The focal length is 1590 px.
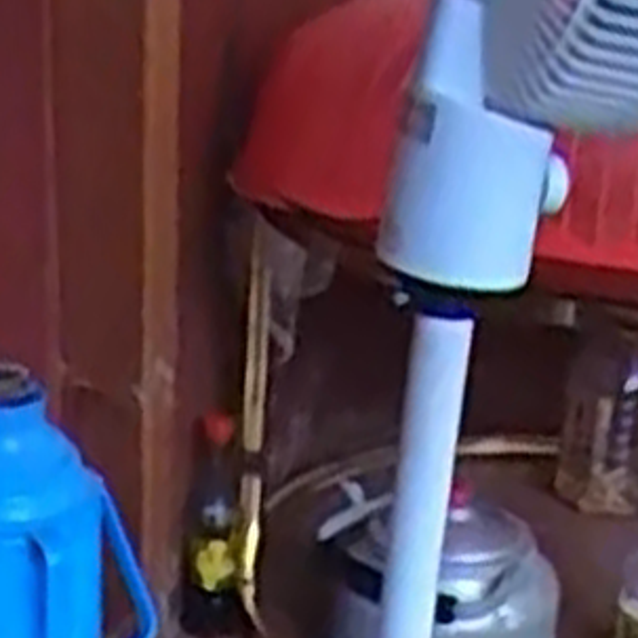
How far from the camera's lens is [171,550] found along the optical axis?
150.7 cm

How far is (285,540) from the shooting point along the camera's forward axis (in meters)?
1.603

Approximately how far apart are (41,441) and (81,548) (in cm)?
8.4

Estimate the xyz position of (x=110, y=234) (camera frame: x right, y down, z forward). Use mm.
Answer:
(-169, -68, 1313)

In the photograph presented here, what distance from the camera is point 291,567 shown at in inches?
62.04

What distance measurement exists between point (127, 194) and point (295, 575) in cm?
45.8

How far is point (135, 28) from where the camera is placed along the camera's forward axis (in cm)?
125.1

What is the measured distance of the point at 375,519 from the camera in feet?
4.578

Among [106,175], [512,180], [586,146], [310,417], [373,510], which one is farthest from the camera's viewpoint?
[310,417]

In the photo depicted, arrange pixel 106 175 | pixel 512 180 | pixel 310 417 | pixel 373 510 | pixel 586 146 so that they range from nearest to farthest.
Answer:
1. pixel 512 180
2. pixel 586 146
3. pixel 106 175
4. pixel 373 510
5. pixel 310 417

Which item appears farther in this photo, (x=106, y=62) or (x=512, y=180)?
(x=106, y=62)

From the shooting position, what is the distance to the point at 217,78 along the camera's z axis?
1267 mm

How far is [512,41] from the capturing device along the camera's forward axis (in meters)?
0.918

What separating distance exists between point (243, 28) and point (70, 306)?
0.267m

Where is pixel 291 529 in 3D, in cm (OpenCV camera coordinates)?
(-2.8, 21.3, 160.2)

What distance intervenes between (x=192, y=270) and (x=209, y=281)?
0.121 feet

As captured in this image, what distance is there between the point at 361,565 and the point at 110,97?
445 millimetres

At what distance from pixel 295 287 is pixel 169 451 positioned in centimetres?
21.0

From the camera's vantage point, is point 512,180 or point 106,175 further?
point 106,175

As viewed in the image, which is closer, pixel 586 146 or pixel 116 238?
pixel 586 146

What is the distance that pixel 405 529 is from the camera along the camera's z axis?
3.506 feet

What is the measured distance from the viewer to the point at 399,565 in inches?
42.36

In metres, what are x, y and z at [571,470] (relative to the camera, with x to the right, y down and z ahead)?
(0.290, 0.174, 1.812)
